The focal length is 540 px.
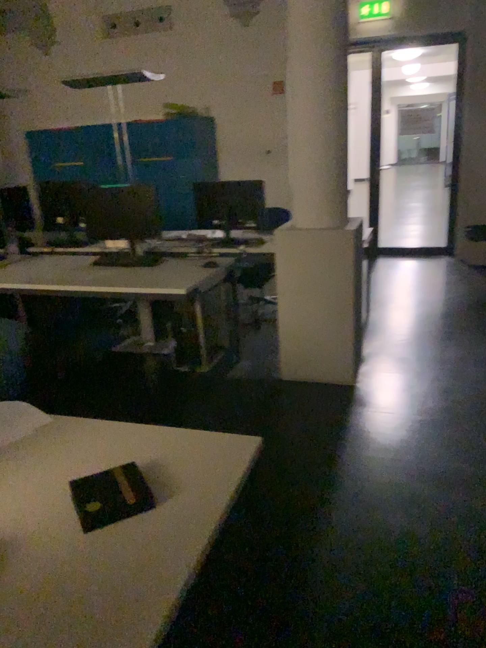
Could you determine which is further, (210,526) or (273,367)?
(273,367)

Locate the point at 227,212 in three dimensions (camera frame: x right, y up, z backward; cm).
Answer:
(-10, 77, -398)

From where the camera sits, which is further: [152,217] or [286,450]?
[152,217]

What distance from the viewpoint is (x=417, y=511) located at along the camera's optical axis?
217 centimetres

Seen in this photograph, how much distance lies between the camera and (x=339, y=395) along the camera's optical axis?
321cm

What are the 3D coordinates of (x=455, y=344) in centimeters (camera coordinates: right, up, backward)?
(150, -19, -381)

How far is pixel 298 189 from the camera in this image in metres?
3.12

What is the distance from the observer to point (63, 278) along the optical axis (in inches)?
131

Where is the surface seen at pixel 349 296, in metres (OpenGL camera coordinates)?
(0.62, 0.12, -3.12)

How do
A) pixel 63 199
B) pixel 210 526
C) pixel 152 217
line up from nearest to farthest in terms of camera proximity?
pixel 210 526 → pixel 152 217 → pixel 63 199

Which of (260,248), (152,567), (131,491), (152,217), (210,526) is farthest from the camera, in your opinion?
(260,248)

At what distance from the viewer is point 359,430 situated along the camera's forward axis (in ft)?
9.17

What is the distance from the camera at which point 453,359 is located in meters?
3.57

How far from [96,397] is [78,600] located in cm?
252

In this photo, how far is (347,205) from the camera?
3.24m

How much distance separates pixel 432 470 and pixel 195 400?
1423 mm

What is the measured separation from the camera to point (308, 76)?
9.51 feet

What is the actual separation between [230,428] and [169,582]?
196cm

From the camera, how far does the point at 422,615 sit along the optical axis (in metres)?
1.70

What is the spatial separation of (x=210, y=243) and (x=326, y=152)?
4.03ft

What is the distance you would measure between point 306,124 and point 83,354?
2311 millimetres

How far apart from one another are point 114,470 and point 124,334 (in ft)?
10.5
